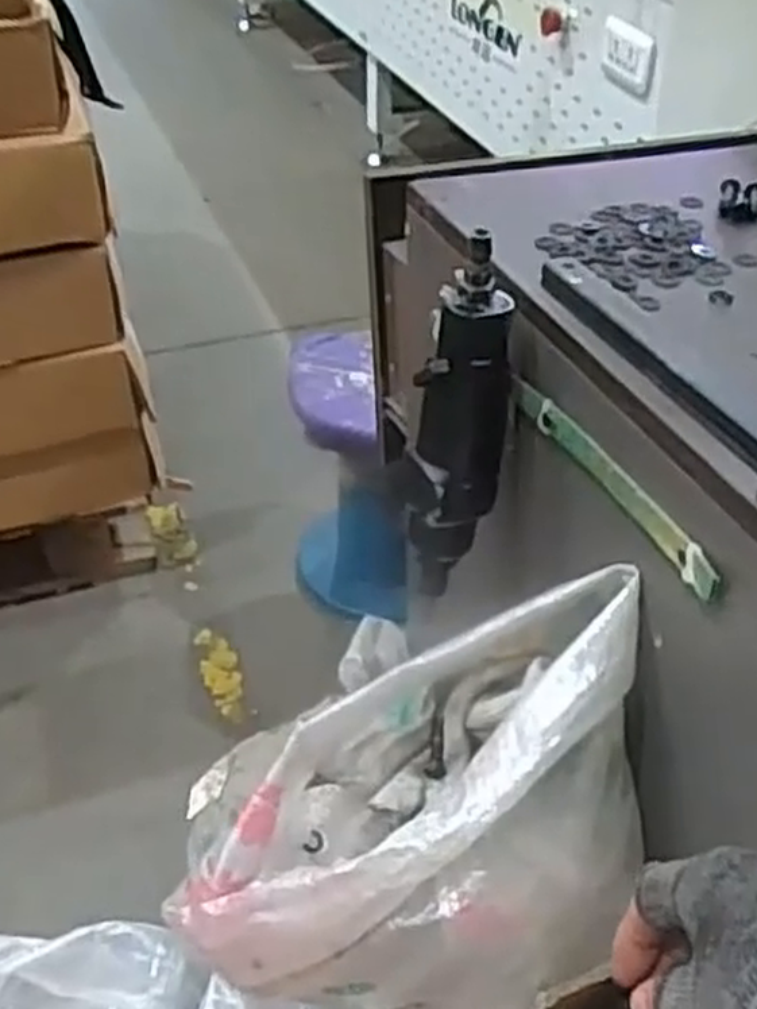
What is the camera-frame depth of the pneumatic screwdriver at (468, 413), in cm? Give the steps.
Edge pixels: (475, 229), (454, 565)
Physical span across the view ≈ 19.5 cm
Span in pixels = sqrt((475 - 454)^2 + (565 - 229)^2) = 337 px
Focal length ≈ 1050 px
Distance from the camera = focal length * physical span / span in pixels = 1050 * 19.5 / 337 = 60.8 cm
